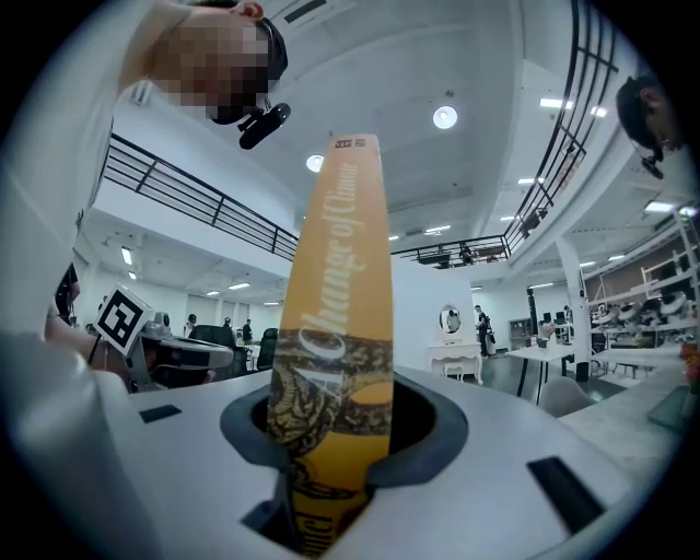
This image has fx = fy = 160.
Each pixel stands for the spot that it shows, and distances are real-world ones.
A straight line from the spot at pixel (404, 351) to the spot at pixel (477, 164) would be 6.2 m long.
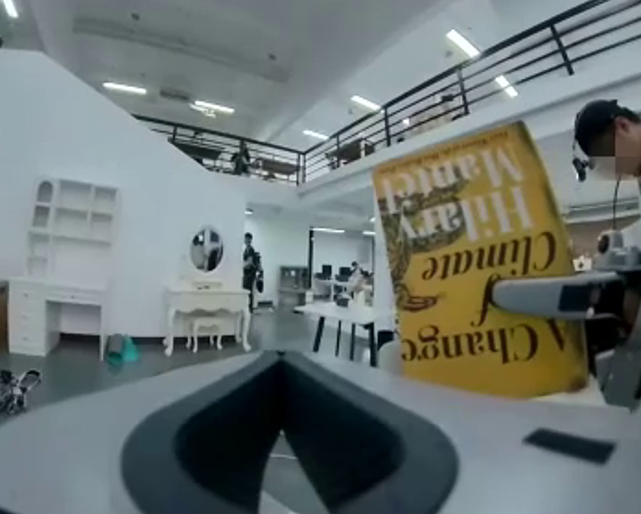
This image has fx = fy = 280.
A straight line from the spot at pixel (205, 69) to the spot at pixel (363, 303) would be 7.0 m long.
